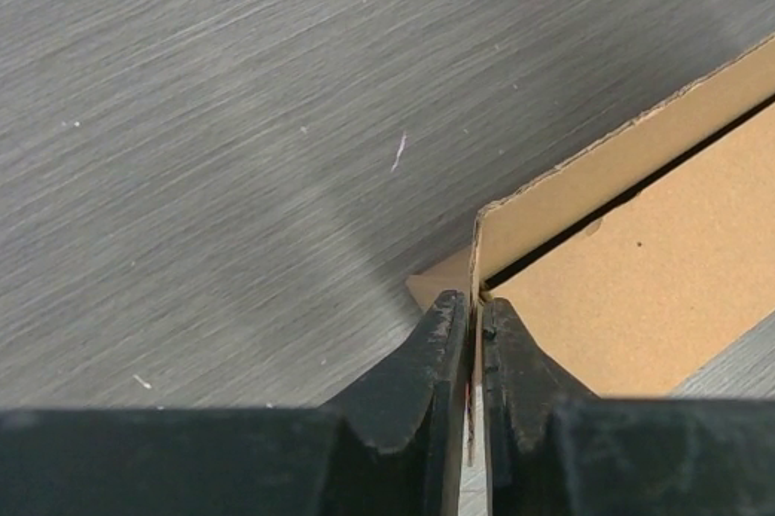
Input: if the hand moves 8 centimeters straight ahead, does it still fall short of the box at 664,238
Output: no
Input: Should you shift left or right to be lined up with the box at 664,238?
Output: right
